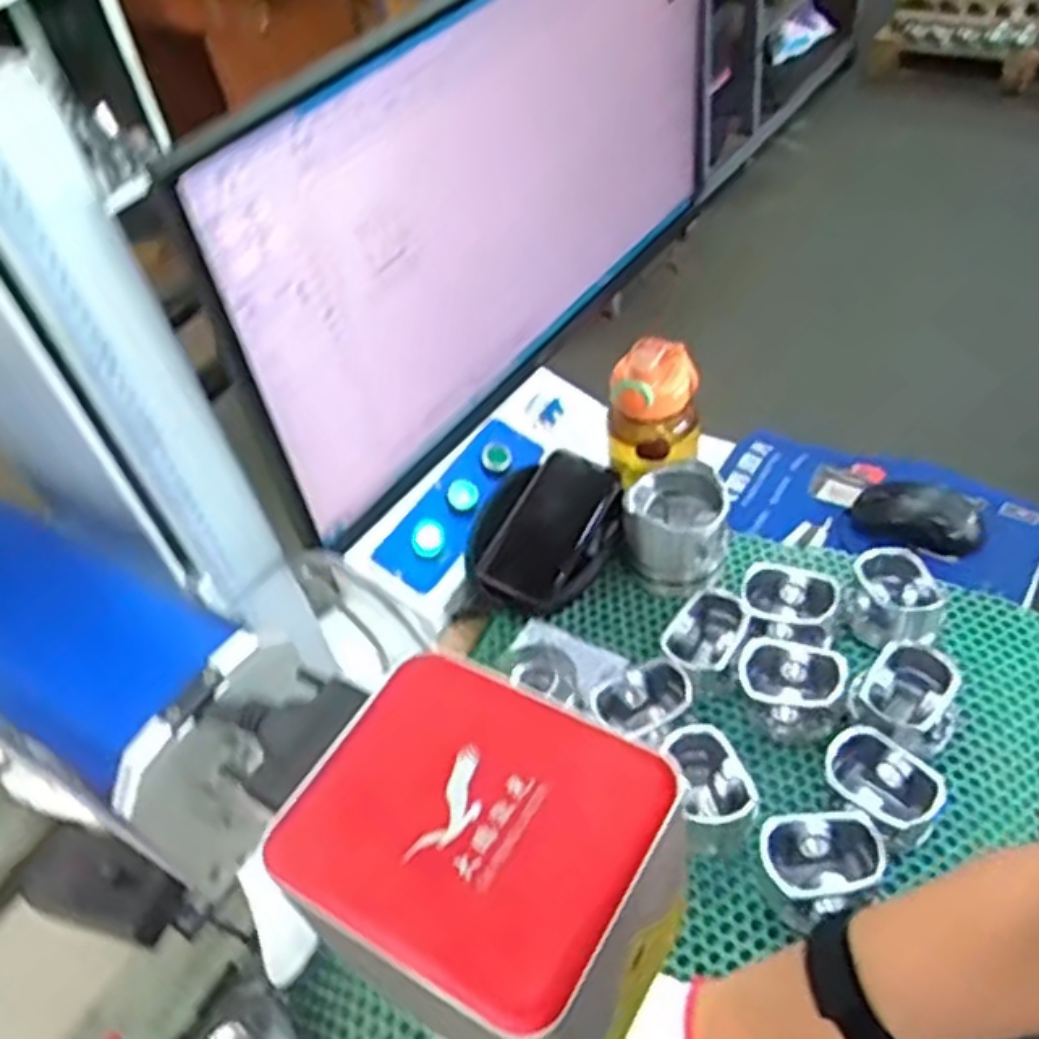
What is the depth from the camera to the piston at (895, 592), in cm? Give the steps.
Edge pixels: (880, 547), (879, 649)
True size across the view ≈ 8.3 cm
Size in the image = √((880 − 879)² + (649 − 547)²) = 102 px
Focal length ≈ 940 px
Distance = focal length × true size / size in the image = 940 × 8.3 / 102 = 76.5 cm
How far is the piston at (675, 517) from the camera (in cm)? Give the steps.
Edge pixels: (677, 462), (677, 591)
True size across the view ≈ 11.4 cm
Size in the image = 591 − 462 = 129 px
Distance = focal length × true size / size in the image = 940 × 11.4 / 129 = 83.1 cm
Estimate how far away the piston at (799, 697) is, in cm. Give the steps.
Edge pixels: (738, 681), (848, 681)
True size across the view ≈ 8.5 cm
Size in the image = 848 − 738 = 110 px
Distance = focal length × true size / size in the image = 940 × 8.5 / 110 = 72.6 cm
